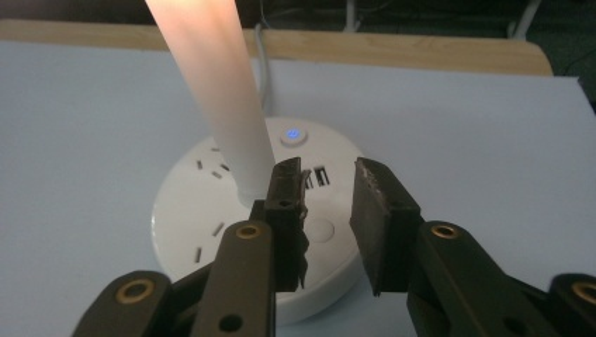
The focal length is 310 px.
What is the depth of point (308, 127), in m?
0.185
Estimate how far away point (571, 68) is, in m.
1.315
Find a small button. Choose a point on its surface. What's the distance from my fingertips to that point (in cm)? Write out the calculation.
Where the fingertips would meet: pixel (321, 186), depth: about 11.2 cm
Small button: pixel (319, 228), depth: about 13.9 cm
Forward = object depth - fingertip depth = 13.9 - 11.2 = 2.7 cm
Right of the fingertips: about 0.1 cm
Down from the fingertips: about 2.1 cm
Straight-line distance = sqrt(forward^2 + right^2 + down^2) = sqrt(2.7^2 + 0.1^2 + 2.1^2) = 3.4 cm
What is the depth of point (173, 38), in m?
0.087
